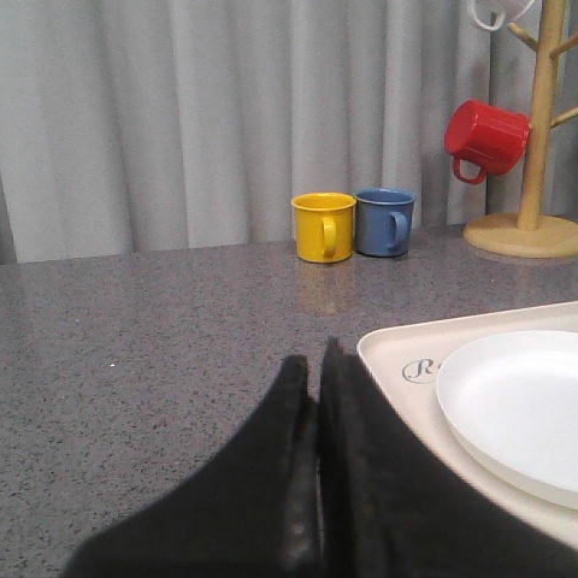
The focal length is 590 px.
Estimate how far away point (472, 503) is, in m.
0.07
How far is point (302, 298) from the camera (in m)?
0.60
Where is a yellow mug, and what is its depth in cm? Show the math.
Position in the image: (322, 213)
Opposite edges: (296, 226), (353, 226)
Size in the image = 353 − 296 = 57 px
Real size ≈ 6.7 cm
Depth = focal length × real size ÷ size in the image = 590 × 6.7 ÷ 57 = 69.4 cm
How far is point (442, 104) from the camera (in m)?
0.79
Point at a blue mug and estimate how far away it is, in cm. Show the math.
Position in the image: (384, 210)
Opposite edges: (357, 222), (411, 222)
Size in the image = 411 − 357 = 54 px
Real size ≈ 6.7 cm
Depth = focal length × real size ÷ size in the image = 590 × 6.7 ÷ 54 = 73.2 cm
